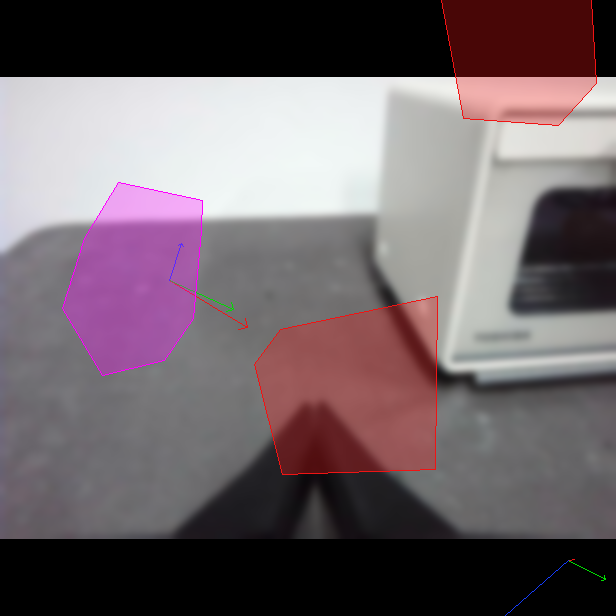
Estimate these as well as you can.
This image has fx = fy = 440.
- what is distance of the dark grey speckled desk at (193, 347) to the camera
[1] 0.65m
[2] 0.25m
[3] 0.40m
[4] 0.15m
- [3]
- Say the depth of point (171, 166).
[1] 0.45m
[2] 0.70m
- [2]
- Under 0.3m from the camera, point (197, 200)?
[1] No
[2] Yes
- [1]
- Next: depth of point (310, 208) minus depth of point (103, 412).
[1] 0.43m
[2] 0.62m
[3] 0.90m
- [1]
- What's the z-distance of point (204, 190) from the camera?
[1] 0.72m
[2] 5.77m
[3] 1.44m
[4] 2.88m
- [1]
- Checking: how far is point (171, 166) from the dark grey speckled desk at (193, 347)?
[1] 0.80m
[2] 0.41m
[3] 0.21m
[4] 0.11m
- [2]
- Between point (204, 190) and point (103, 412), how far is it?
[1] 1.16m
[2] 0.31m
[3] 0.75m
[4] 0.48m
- [4]
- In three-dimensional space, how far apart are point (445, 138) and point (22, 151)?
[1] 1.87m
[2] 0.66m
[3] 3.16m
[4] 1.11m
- [2]
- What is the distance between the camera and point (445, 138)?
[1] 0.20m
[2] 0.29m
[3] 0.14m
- [2]
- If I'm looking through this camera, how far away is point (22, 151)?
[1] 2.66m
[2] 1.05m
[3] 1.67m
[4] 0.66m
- [4]
